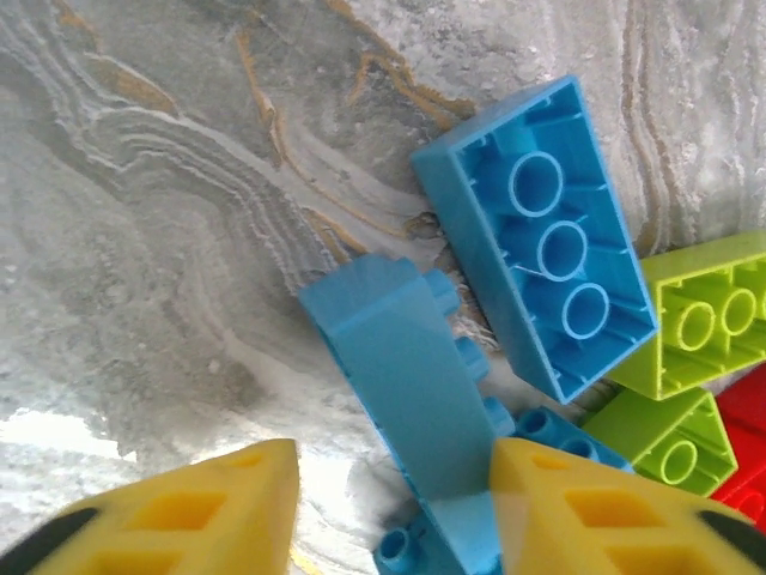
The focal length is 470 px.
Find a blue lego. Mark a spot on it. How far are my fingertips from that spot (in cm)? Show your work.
Where the fingertips would meet: at (395, 465), depth ≈ 9.3 cm
Blue lego: at (517, 185), depth ≈ 10.0 cm
Ahead = object depth - fingertip depth = 10.0 - 9.3 = 0.7 cm
Right of the fingertips ≈ 2.6 cm
Down from the fingertips ≈ -5.7 cm
Total distance = √(ahead² + right² + down²) = √(0.7² + 2.6² + (-5.7)²) = 6.3 cm
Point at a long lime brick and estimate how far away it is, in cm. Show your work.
Location: (674, 442)
Edge pixels: (622, 392), (728, 476)
Apparent size = √((728 - 622)² + (476 - 392)²) = 135 px
Physical size ≈ 3.8 cm
Depth = focal length · physical size / apparent size = 470 · 3.8 / 135 = 13.2 cm
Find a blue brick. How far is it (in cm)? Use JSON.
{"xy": [541, 425], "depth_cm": 12.7}
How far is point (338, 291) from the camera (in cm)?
9.1
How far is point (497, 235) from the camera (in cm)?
10.6
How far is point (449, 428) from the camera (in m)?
0.086
